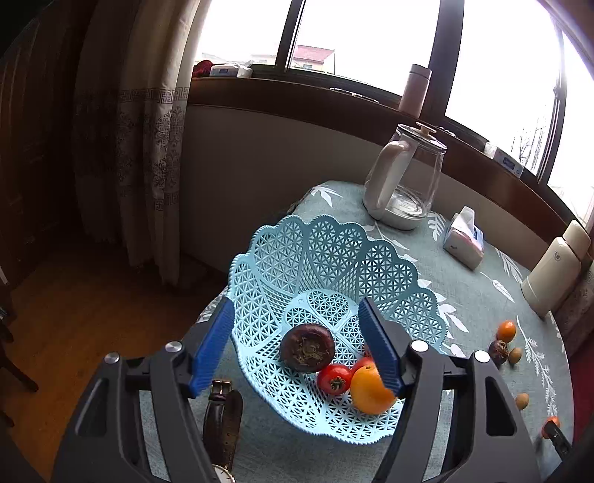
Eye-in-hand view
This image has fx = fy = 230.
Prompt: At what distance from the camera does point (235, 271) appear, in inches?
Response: Roughly 6.4 inches

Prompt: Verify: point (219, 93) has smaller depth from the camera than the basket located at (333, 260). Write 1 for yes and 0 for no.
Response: 0

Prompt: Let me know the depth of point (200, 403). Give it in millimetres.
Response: Roughly 130 millimetres

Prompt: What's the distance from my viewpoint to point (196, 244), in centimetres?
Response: Roughly 102.8 centimetres

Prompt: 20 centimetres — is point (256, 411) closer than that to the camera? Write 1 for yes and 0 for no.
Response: 1

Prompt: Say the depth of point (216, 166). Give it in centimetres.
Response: Roughly 77.5 centimetres

